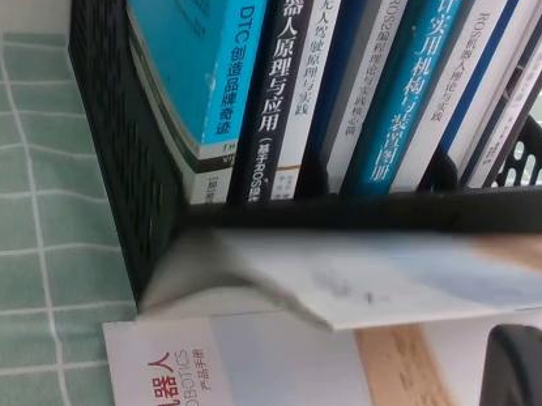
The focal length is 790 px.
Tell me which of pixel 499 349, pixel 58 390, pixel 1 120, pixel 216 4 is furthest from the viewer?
pixel 1 120

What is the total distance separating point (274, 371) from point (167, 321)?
0.213 ft

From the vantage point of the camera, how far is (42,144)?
533 millimetres

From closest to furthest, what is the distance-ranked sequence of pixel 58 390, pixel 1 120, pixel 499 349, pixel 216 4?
pixel 499 349, pixel 216 4, pixel 58 390, pixel 1 120

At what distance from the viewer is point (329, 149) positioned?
41.9cm

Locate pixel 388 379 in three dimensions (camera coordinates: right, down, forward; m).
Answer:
(0.066, 0.100, 0.457)

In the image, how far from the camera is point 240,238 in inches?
15.97

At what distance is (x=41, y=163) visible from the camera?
51.8cm

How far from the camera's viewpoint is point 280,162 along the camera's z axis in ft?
1.262

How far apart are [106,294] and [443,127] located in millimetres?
210

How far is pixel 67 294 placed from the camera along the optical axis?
44.8 centimetres

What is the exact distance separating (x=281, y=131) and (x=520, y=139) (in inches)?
8.54

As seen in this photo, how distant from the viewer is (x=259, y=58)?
33.6 cm

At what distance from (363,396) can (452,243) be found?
0.098 metres

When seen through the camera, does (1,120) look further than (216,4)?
Yes

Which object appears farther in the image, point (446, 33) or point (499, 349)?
point (446, 33)

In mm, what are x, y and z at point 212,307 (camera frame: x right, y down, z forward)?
(-33, 59, 449)

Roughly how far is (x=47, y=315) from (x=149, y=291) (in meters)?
0.057

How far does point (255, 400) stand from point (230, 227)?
0.095 m

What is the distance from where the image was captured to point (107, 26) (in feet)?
1.598

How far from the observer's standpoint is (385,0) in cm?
35.8

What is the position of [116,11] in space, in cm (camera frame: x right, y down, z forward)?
(-9.0, -11.2, 45.9)
